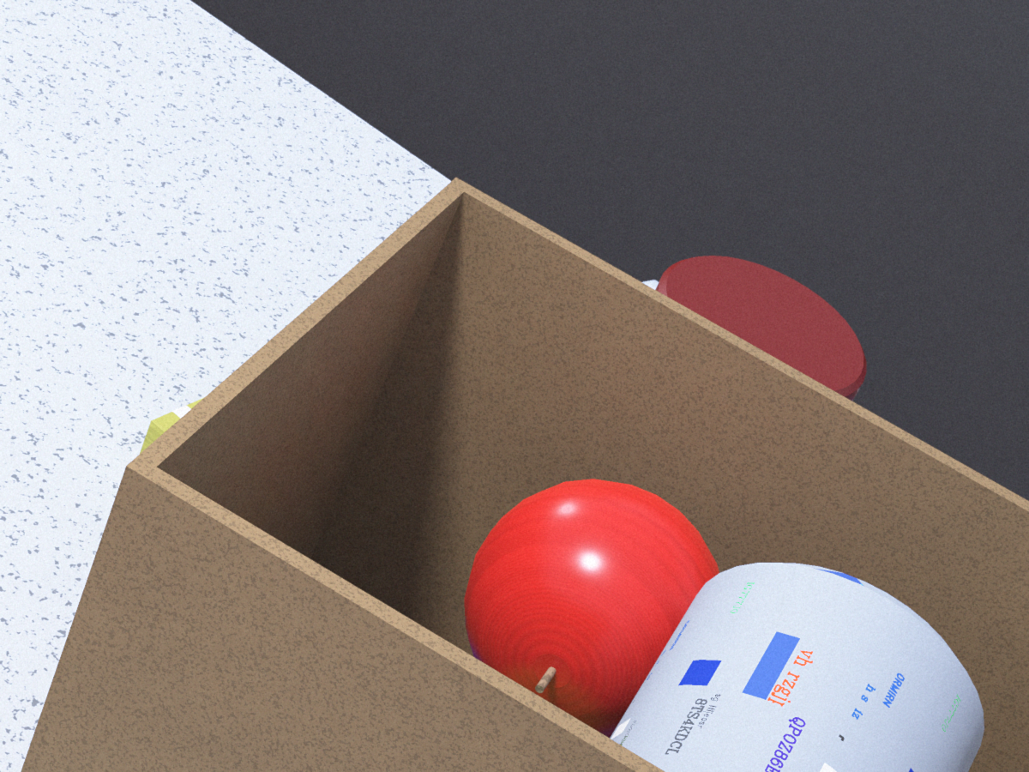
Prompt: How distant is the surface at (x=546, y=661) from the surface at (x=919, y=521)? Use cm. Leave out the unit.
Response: 13.1

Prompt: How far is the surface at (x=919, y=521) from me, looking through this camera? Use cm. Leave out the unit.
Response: 69.9

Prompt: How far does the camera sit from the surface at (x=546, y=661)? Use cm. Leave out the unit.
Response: 65.0

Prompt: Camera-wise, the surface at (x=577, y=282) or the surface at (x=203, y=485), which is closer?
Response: surface at (x=203, y=485)

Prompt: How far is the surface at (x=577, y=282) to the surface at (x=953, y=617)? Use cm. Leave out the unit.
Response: 15.7

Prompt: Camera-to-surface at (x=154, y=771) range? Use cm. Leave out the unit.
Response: 59.3

